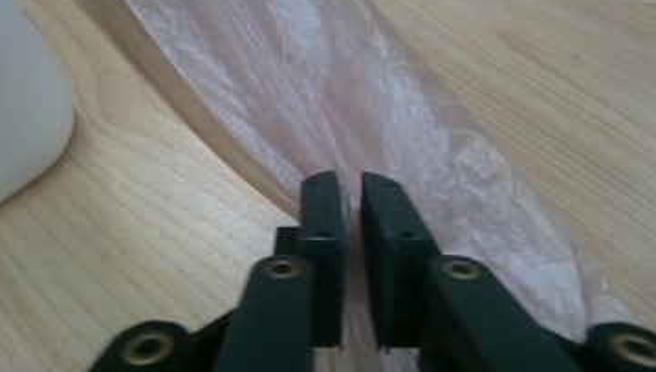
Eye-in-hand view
Not the pixel distance, the real one: how far is the surface at column 50, row 129 from the surface at column 0, row 281? Use cm. Digits only.
4.5
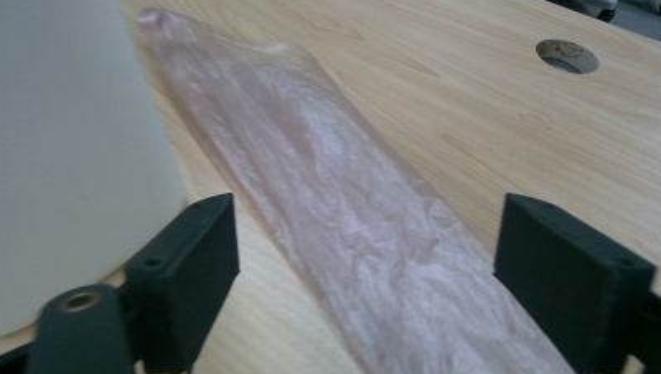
Not the pixel distance, the real one: how far is the bin at column 61, row 132 from the bag at column 343, row 210? Use cm. Digits only.
12.3
